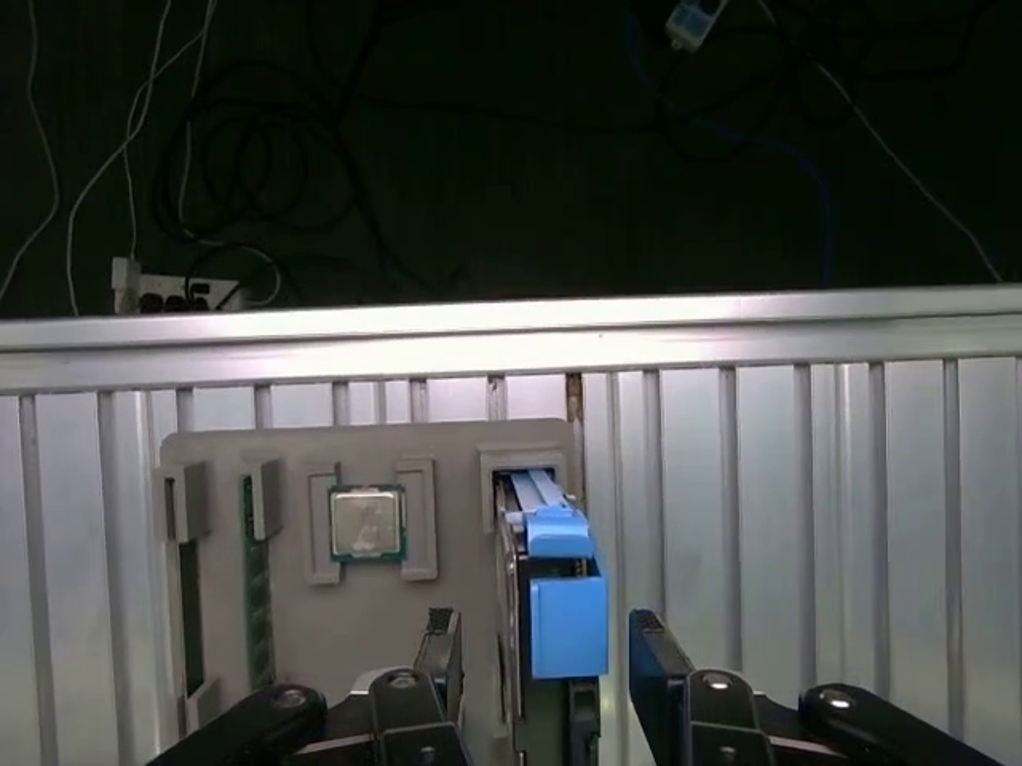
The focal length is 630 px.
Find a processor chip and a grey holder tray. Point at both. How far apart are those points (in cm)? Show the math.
Processor chip: pixel (366, 524), depth ~ 30.3 cm
Grey holder tray: pixel (457, 463), depth ~ 31.5 cm
Gap across the image ~ 5.1 cm
Depth gap = 31.5 - 30.3 = 1.2 cm
Total distance = sqrt(gap across the image**2 + depth gap**2) = sqrt(5.1**2 + 1.2**2) = 5.2 cm
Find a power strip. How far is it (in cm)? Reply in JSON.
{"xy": [166, 288], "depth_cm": 110.9}
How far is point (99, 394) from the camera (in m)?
0.32
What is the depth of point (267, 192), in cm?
112.4
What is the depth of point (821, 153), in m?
1.14
